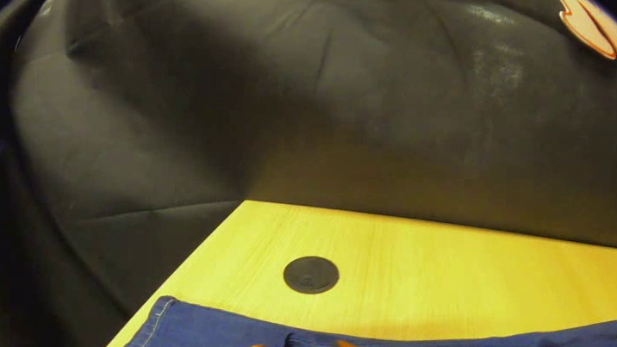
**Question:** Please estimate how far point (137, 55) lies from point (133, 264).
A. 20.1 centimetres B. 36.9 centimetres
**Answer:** B.

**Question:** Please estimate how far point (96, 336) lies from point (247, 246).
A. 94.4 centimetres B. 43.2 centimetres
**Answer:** B.

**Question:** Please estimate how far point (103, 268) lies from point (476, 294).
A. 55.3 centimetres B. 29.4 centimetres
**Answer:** A.

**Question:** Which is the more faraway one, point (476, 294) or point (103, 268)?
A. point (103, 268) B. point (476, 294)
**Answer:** A.

